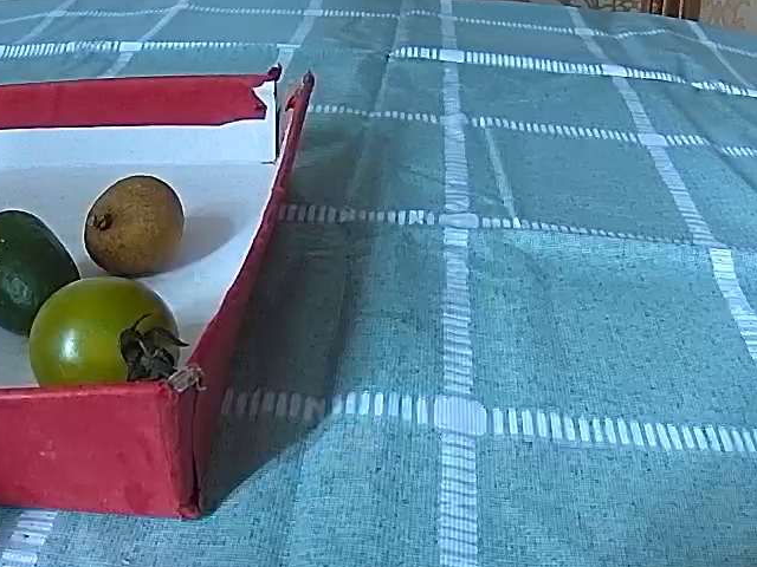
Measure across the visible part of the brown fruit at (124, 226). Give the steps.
Physical span ≈ 2.8 cm
Edges: (85, 226), (183, 226)
Span in the image = 183 − 85 = 98 px
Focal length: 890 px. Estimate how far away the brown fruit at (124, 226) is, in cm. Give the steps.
Depth = focal length × physical span / span in the image = 890 × 2.8 / 98 = 25.4 cm
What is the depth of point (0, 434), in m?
0.166
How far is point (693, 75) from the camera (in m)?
0.450
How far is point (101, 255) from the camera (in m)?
0.249
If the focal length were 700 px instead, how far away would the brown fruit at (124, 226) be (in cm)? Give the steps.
Depth = focal length × physical span / span in the image = 700 × 2.8 / 98 = 20.0 cm
